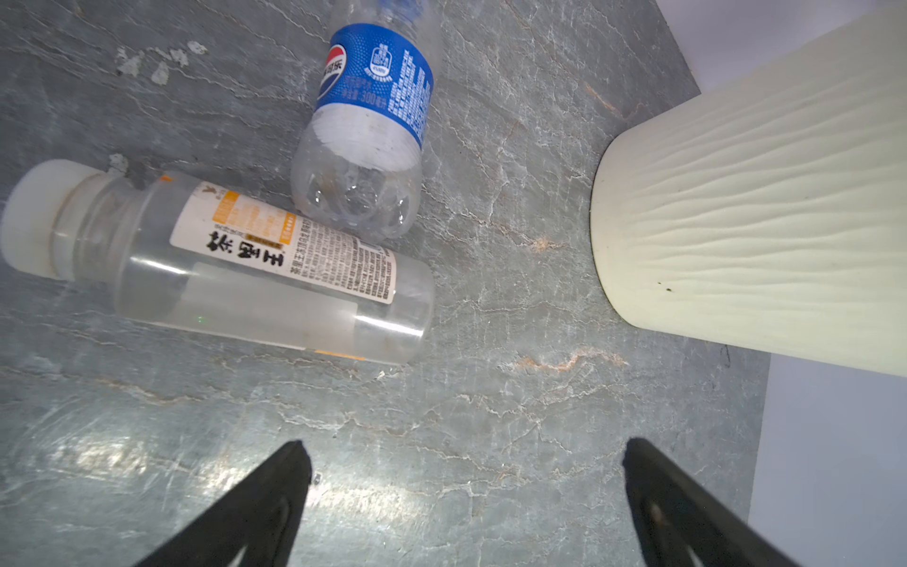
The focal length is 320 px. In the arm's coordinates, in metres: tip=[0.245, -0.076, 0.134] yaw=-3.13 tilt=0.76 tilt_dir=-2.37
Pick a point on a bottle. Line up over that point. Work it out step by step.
Bottle: pixel (209, 262)
Where the gripper would land: (342, 373)
Offset right in the image ≈ -0.061 m
Offset up in the image ≈ 0.058 m
Image right, in the arm's axes = (cos(yaw), sin(yaw)) = (cos(-3.13), sin(-3.13)) = (-1.000, -0.012)
Image up, in the arm's axes = (-sin(yaw), cos(yaw)) = (0.012, -1.000)
Move = offset right · image right + offset up · image up = -0.061 · (-1.000, -0.012) + 0.058 · (0.012, -1.000) = (0.062, -0.057) m
Target = tip + move = (0.245, -0.076) + (0.062, -0.057) = (0.307, -0.133) m
Length of the move = √(0.062² + (-0.057)²) = 0.084 m
Already lined up (within 0.02 m)? 0.084 ≥ 0.02, so no
